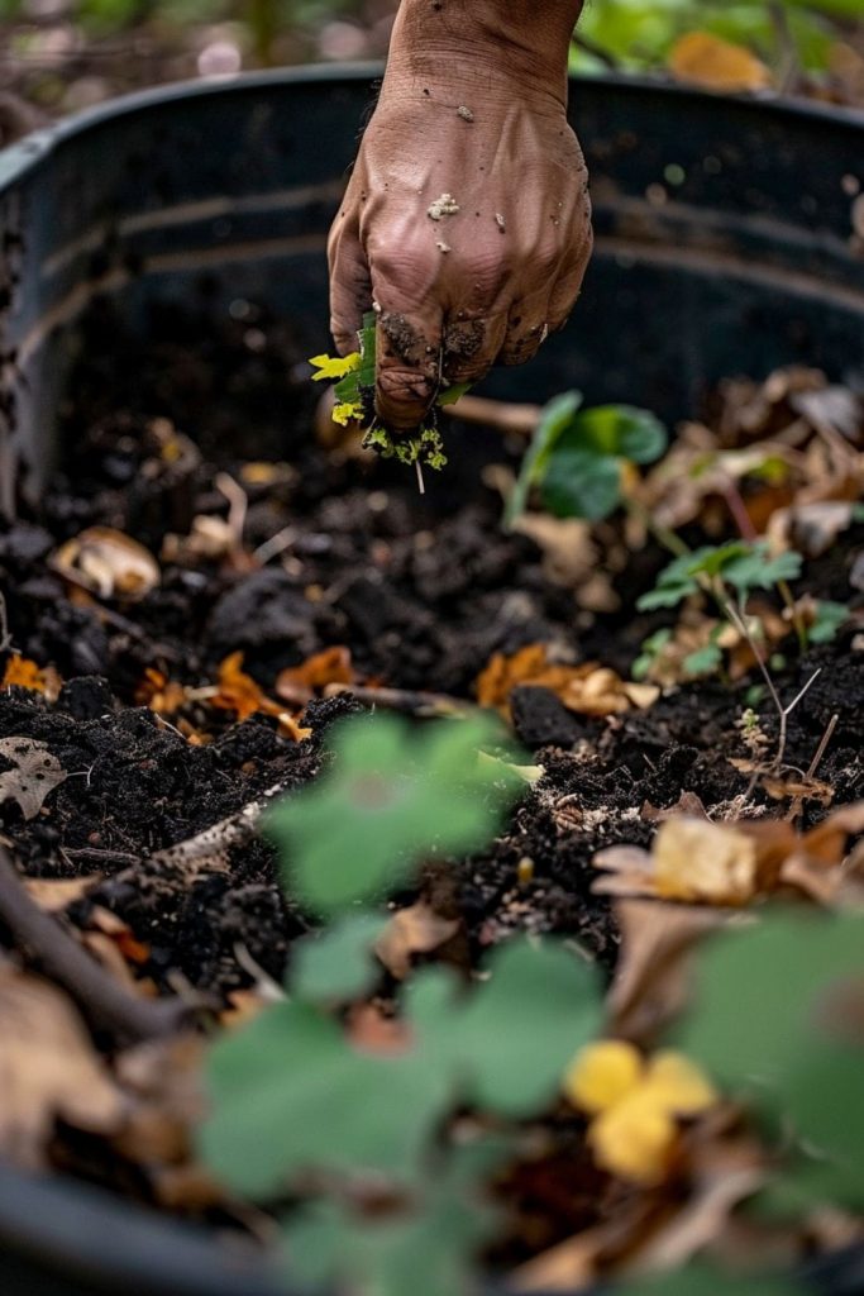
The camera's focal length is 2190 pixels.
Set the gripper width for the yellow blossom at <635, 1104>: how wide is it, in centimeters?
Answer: 3.1 centimeters.
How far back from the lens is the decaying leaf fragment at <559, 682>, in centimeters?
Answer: 81.4 centimeters.
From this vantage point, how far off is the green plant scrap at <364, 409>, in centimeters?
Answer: 71.9 centimeters.
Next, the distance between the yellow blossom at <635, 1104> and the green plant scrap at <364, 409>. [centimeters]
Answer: 31.1 centimeters.
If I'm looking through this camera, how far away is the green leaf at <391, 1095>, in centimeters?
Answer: 45.8 centimeters.
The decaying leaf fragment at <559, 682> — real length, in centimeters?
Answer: 6.7 centimeters.
